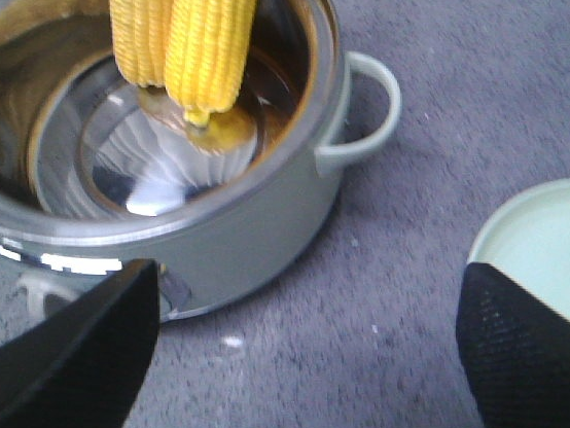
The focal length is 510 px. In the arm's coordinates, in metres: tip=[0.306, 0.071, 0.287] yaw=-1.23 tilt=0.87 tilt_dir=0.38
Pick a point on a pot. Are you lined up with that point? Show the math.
Pot: at (59, 217)
Going straight down, the gripper lands at: (322, 395)
Error right in the picture ~ -0.121 m
Error up in the picture ~ 0.064 m
Picture right, in the arm's axes = (cos(yaw), sin(yaw)) = (cos(-1.23), sin(-1.23)) = (0.334, -0.942)
Picture up, in the arm's axes = (-sin(yaw), cos(yaw)) = (0.942, 0.334)
Move = error right * picture right + error up * picture up = -0.121 * (0.334, -0.942) + 0.064 * (0.942, 0.334) = (0.020, 0.135) m
Goal = tip + move = (0.306, 0.071) + (0.020, 0.135) = (0.326, 0.206) m
Distance to move = sqrt(0.020**2 + 0.135**2) = 0.136 m
Lined up (within 0.02 m)? 0.136 >= 0.02, so no
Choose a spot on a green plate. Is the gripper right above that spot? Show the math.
Green plate: at (562, 238)
Going straight down, the gripper lands at: (322, 395)
Error right in the picture ~ 0.165 m
Error up in the picture ~ 0.101 m
Picture right, in the arm's axes = (cos(yaw), sin(yaw)) = (cos(-1.23), sin(-1.23)) = (0.334, -0.942)
Picture up, in the arm's axes = (-sin(yaw), cos(yaw)) = (0.942, 0.334)
Move = error right * picture right + error up * picture up = 0.165 * (0.334, -0.942) + 0.101 * (0.942, 0.334) = (0.150, -0.122) m
Goal = tip + move = (0.306, 0.071) + (0.150, -0.122) = (0.456, -0.051) m
Distance to move = sqrt(0.150**2 + (-0.122)**2) = 0.193 m
Lined up (within 0.02 m)? 0.193 >= 0.02, so no
